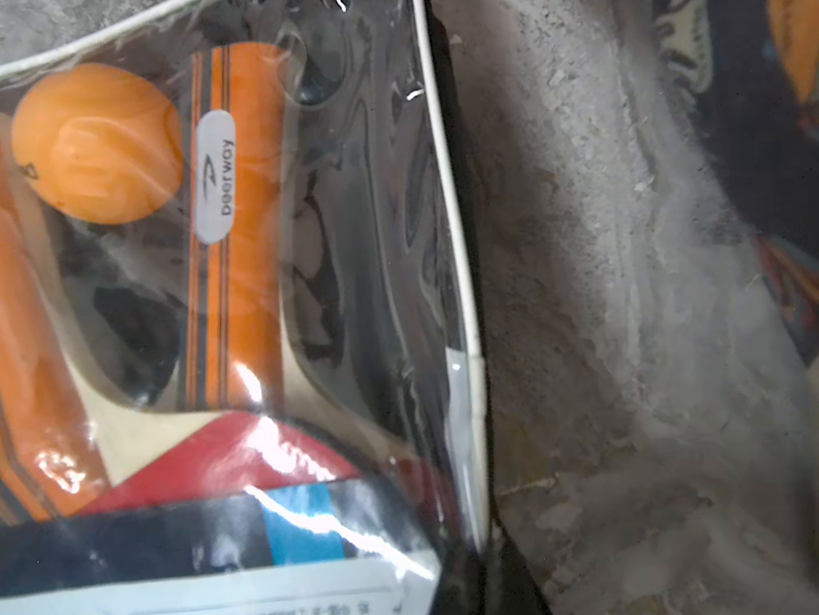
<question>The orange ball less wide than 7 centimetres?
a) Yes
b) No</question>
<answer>a</answer>
